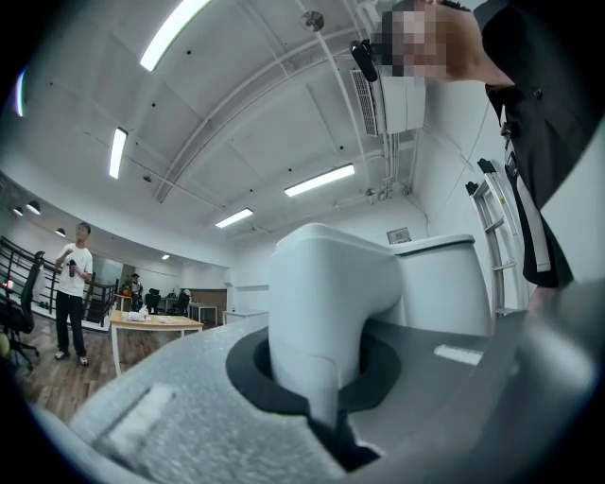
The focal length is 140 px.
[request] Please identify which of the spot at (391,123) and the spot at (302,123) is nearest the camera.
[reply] the spot at (391,123)
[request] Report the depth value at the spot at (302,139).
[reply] 1.90 meters
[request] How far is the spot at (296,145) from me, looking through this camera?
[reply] 1.99 meters
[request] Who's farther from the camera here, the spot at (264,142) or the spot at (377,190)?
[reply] the spot at (377,190)
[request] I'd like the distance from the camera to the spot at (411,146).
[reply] 1.69 meters
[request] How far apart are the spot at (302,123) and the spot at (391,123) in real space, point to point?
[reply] 1.16 meters
